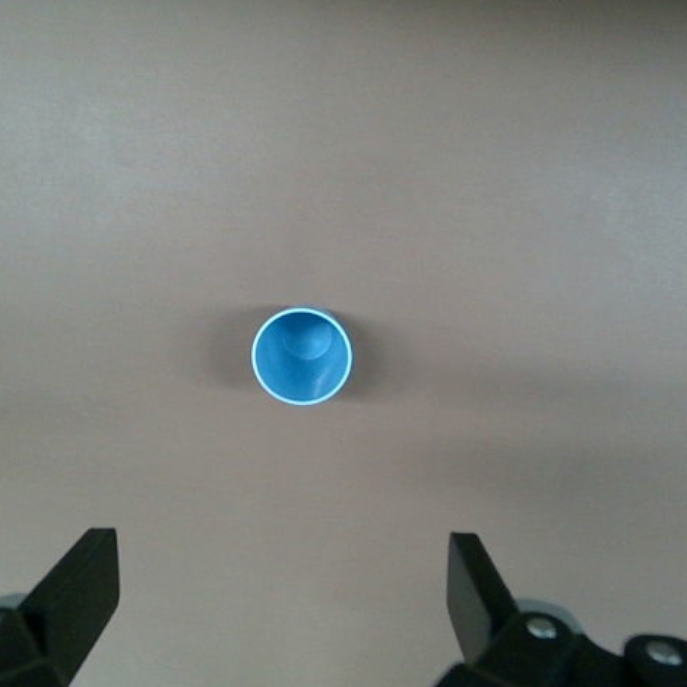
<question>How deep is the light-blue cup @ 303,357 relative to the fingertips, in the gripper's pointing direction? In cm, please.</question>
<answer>38.9</answer>
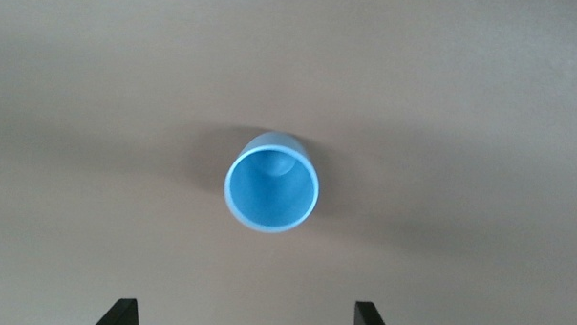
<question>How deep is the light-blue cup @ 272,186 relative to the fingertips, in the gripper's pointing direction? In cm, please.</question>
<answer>24.1</answer>
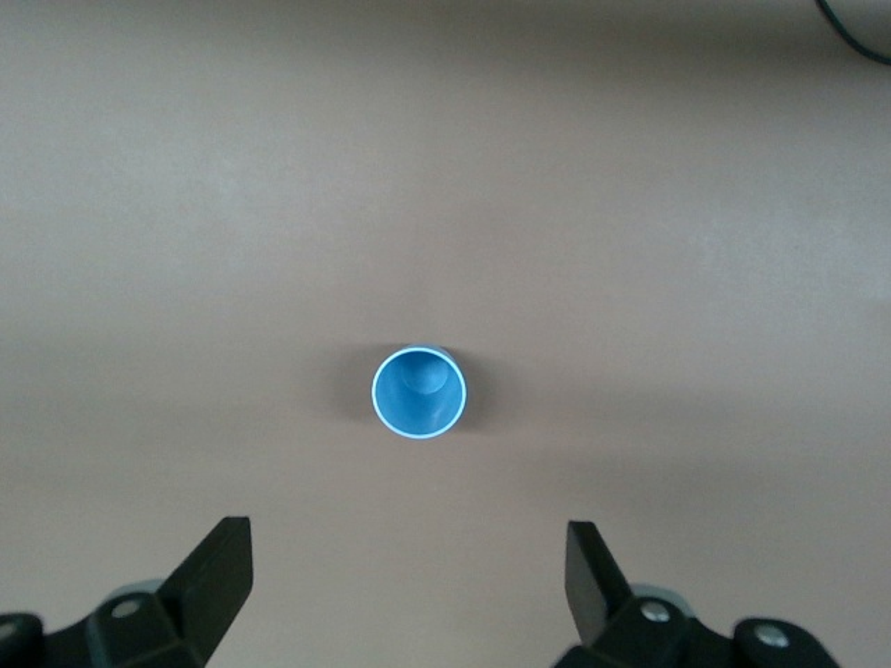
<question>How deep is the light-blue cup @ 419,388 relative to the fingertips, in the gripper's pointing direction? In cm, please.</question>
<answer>39.1</answer>
